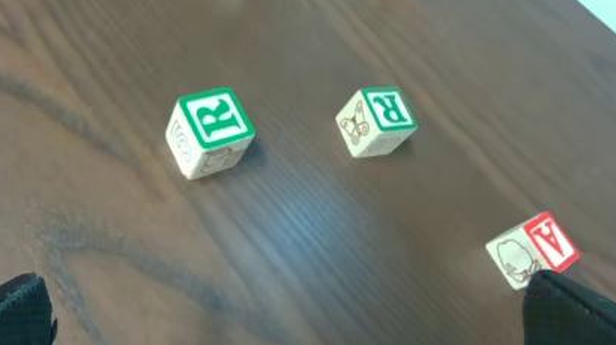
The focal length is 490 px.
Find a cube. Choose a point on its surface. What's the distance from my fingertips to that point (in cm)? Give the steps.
Where the fingertips would meet: at (278, 312), depth: about 9.5 cm
Cube: at (535, 249), depth: about 26.3 cm
Ahead = object depth - fingertip depth = 26.3 - 9.5 = 16.8 cm
Right of the fingertips: about 13.9 cm
Down from the fingertips: about 2.8 cm
Distance = sqrt(ahead^2 + right^2 + down^2) = sqrt(16.8^2 + 13.9^2 + 2.8^2) = 22.0 cm
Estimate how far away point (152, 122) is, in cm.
24.8
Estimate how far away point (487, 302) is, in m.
0.267
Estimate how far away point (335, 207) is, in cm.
26.3
